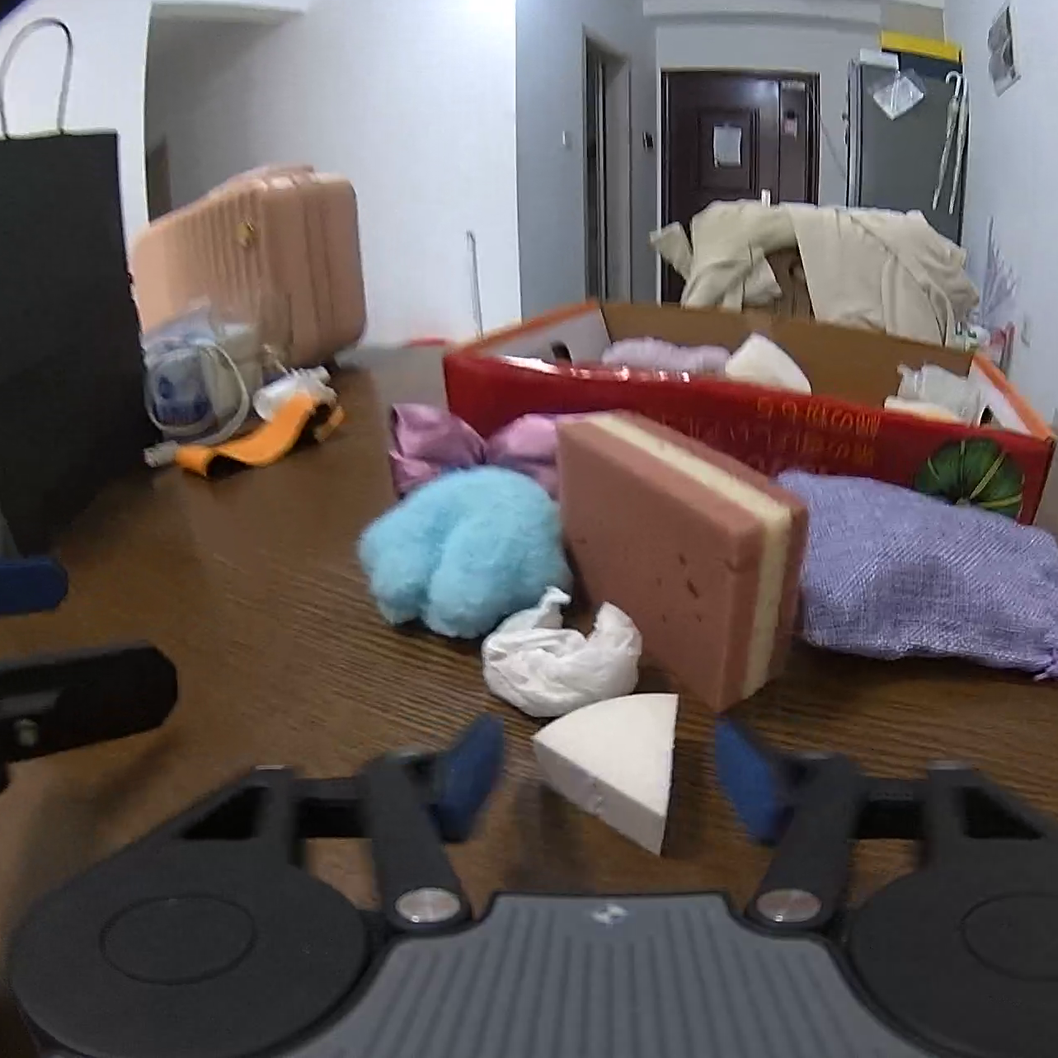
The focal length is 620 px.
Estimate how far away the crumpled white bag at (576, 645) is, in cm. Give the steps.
Actual span ≈ 5.3 cm
Edge pixels: (483, 675), (636, 626)
Span in the image = √((636 − 483)² + (675 − 626)²) = 161 px
Depth = focal length × actual span / span in the image = 620 × 5.3 / 161 = 20.4 cm
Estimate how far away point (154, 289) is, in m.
0.516
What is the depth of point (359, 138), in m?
2.349
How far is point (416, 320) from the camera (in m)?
2.866
